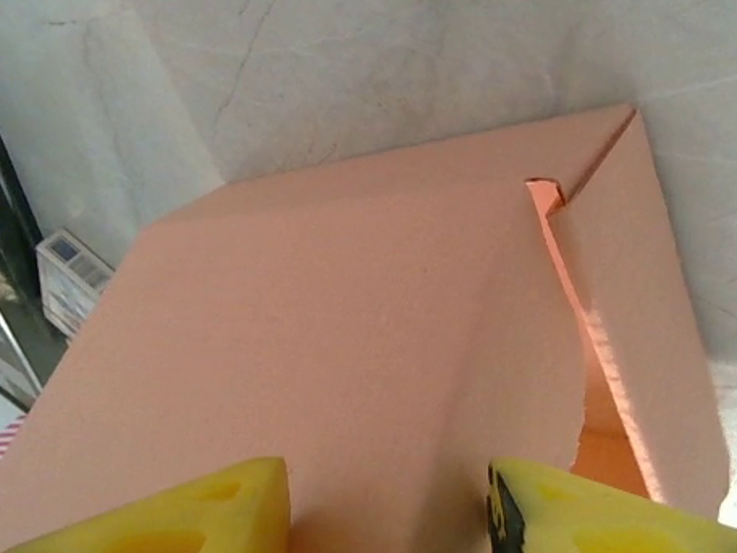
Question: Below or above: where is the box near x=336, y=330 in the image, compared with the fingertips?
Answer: Above.

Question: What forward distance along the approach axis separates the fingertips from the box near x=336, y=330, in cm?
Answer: About 2.9 cm.

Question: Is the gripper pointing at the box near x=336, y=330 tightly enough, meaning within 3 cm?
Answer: Yes.

